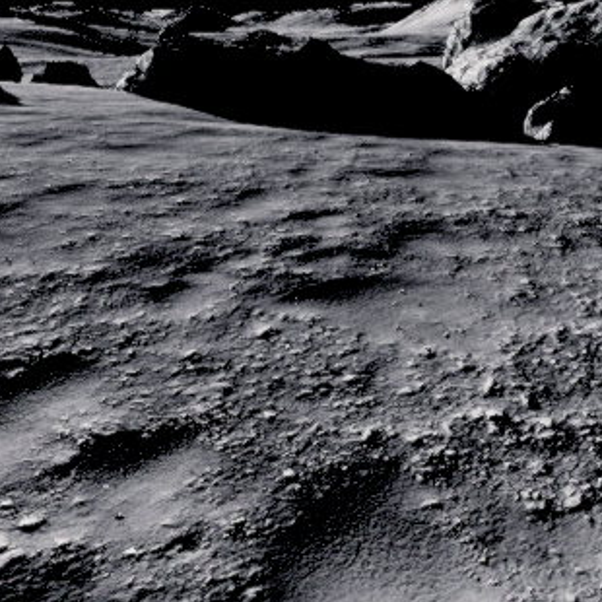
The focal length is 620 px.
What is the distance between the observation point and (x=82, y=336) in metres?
4.38

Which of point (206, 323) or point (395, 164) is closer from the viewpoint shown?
point (206, 323)

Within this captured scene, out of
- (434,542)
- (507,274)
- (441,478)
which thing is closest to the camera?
(434,542)

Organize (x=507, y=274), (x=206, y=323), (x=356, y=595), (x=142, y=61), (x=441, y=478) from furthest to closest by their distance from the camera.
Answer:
(x=142, y=61) → (x=507, y=274) → (x=206, y=323) → (x=441, y=478) → (x=356, y=595)

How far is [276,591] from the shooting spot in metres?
2.48

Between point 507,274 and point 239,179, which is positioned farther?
point 239,179

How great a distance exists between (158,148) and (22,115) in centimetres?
367

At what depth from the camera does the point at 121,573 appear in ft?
8.41

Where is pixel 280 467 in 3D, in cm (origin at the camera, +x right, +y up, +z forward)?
(-10, -85, 315)

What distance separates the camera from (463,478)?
307 centimetres

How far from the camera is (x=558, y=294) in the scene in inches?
199

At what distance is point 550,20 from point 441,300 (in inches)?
810

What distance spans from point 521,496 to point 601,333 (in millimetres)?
2011

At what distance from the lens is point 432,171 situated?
887 cm

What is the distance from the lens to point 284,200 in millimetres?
7275

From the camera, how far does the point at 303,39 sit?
18.2 meters

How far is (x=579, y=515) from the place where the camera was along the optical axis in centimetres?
283

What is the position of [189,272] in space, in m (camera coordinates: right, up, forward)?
(-0.95, 0.24, 5.41)

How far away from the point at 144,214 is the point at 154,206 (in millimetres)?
270

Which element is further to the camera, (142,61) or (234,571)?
(142,61)

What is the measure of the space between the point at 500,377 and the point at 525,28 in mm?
21827

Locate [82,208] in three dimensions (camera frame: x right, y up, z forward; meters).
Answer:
(-2.36, 0.99, 6.90)

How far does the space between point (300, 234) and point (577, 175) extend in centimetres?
484
